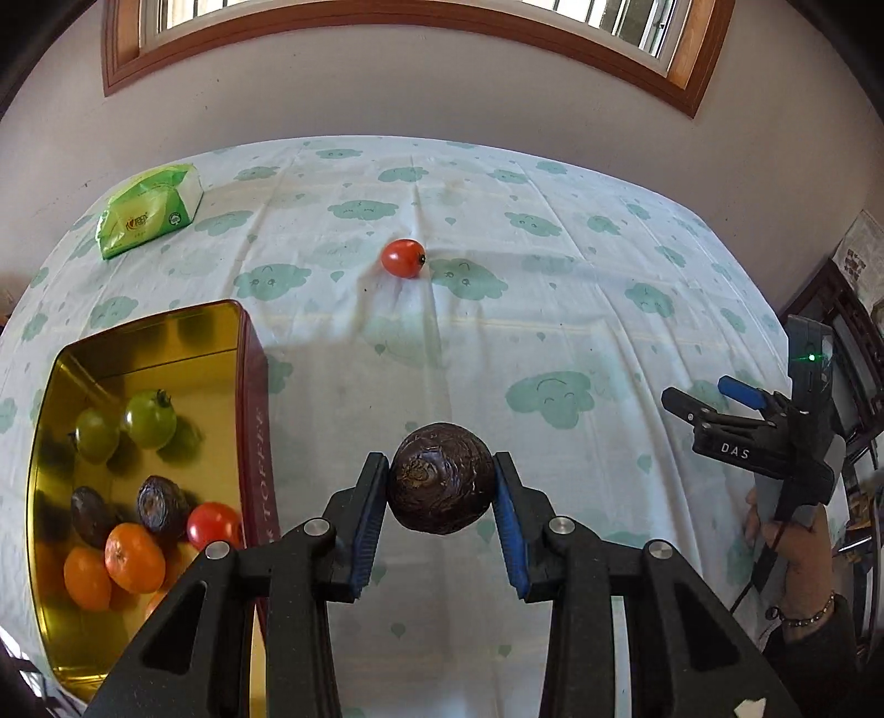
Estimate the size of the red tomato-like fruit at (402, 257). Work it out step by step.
Actual span: about 3.2 cm
Opposite edges: (394, 275), (412, 239)
Span in the image = sqrt((412 - 394)^2 + (275 - 239)^2) = 40 px
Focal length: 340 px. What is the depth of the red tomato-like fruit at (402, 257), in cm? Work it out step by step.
Distance = focal length * actual span / span in the image = 340 * 3.2 / 40 = 27.2 cm
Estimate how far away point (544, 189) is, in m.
0.418
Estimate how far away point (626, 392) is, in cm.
23.8
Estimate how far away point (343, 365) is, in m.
0.214
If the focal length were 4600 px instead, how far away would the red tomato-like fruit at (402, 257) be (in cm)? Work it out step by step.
Distance = focal length * actual span / span in the image = 4600 * 3.2 / 40 = 368.0 cm
